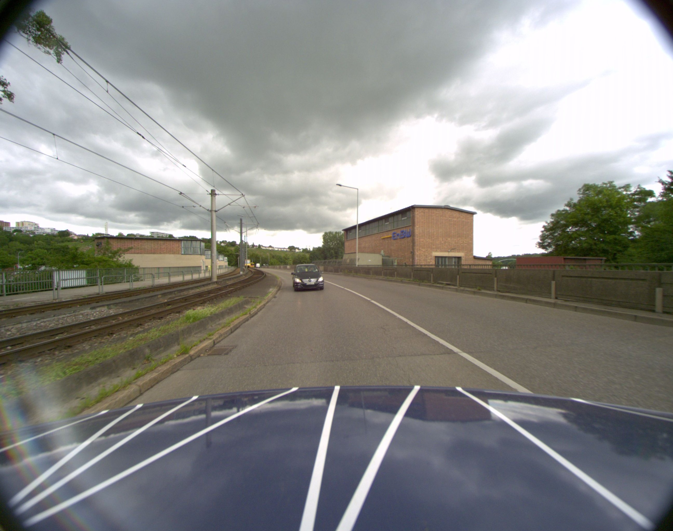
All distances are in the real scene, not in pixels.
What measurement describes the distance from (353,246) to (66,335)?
43.4 metres

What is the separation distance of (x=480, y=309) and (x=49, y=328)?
12462 mm

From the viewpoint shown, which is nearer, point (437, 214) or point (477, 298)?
point (477, 298)

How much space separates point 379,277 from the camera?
20211 mm

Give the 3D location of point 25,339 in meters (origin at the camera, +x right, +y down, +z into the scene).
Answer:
(-7.35, 1.67, 5.57)

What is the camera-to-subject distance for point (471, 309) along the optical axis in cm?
774

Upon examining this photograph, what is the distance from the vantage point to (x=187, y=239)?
3738cm

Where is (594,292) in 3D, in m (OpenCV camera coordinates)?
(6.66, 0.63, 6.12)

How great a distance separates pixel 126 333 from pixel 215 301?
13.8 feet

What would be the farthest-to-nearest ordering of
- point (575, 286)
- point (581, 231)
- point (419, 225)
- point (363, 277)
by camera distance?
1. point (581, 231)
2. point (419, 225)
3. point (363, 277)
4. point (575, 286)

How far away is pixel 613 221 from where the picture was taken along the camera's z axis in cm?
3102

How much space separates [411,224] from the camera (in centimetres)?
3152

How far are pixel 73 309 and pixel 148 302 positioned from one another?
2.12 m

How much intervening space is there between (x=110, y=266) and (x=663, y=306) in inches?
1115

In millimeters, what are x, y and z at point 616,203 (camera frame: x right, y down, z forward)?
(37809, -8786, 32034)

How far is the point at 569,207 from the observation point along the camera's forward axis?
3991cm

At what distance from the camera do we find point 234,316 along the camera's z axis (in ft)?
23.4

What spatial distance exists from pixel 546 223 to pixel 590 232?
10.1 m

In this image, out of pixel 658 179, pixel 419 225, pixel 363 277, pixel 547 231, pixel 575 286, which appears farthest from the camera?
pixel 547 231

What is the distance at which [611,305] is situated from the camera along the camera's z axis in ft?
19.0

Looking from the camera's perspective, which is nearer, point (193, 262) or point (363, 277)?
point (363, 277)

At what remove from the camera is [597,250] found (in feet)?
104

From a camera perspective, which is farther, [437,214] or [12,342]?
[437,214]
